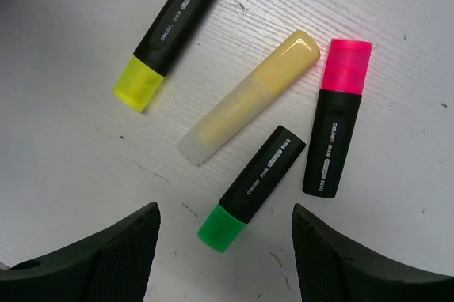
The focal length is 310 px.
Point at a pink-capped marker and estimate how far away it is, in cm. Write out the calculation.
Pixel: (338, 101)
Edge pixels: (318, 196), (352, 40)
Apparent span = sqrt((352 - 318)**2 + (196 - 40)**2) = 160 px
True span ~ 10.3 cm
Depth = focal length * true span / apparent span = 310 * 10.3 / 160 = 20.0 cm
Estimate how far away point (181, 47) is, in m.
0.214
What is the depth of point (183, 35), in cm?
20.9
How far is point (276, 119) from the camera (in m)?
0.223
